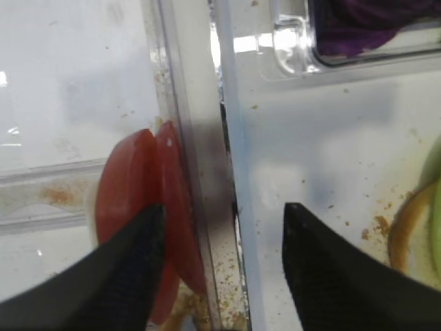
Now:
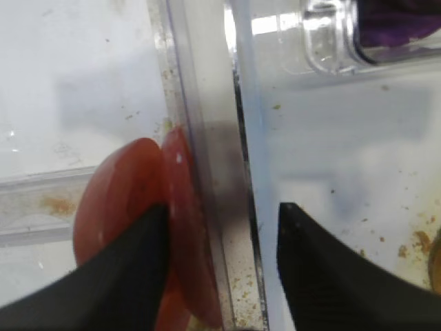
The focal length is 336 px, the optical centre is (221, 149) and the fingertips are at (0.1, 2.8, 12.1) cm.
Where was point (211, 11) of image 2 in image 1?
[198, 24]
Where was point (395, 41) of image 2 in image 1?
[351, 51]
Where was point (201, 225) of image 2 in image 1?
[189, 205]
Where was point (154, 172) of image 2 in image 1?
[152, 158]
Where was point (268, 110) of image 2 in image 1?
[247, 109]
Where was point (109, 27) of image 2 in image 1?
[109, 36]
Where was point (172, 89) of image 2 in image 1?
[164, 90]
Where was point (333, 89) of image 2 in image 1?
[301, 91]
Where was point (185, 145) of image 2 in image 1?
[176, 138]
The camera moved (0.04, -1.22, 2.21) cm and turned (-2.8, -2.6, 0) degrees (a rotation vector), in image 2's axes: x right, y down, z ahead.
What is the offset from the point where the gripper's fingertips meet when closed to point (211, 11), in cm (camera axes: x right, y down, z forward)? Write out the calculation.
Same point in image 1: (198, 24)
Lens distortion: small
Corrected for the turn = (198, 24) rotated by (2.8, 2.6, 0) degrees = (213, 5)
Disparity in y = 5 - 11 = -6 px, too small to triangulate
Estimated depth ≈ 15.3 cm
Right of the camera = (x - centre x) × depth / focal length = (211 - 221) × 15.3 / 336 = -0.5 cm
Down from the camera = (y - centre y) × depth / focal length = (11 - 149) × 15.3 / 336 = -6.3 cm
Offset = (right, down, depth) - fingertips = (-0.5, -6.3, 15.3) - (0.1, 2.8, 12.1) = (-0.6, -9.1, 3.2) cm
Between the fingers? no
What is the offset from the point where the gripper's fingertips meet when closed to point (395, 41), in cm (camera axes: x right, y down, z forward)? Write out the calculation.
Same point in image 1: (351, 51)
Lens distortion: small
Corrected for the turn = (351, 51) rotated by (2.8, 2.6, 0) degrees = (371, 31)
Disparity in x = 371 - 395 = -24 px
Pixels from centre = 371 - 221 = 150 px
Depth = (focal length × move right - pixels from centre × move ahead) / disparity = (336 × 0.04 - 150 × 2.21) / (-24) = (13.44 - 331.5) / (-24) = -318.06 / (-24) = 13.3 cm
Right of the camera = (x - centre x) × depth / focal length = (395 - 221) × 13.3 / 336 = 6.9 cm
Down from the camera = (y - centre y) × depth / focal length = (41 - 149) × 13.3 / 336 = -4.3 cm
Offset = (right, down, depth) - fingertips = (6.9, -4.3, 13.3) - (0.1, 2.8, 12.1) = (6.8, -7.1, 1.2) cm
Between the fingers? no
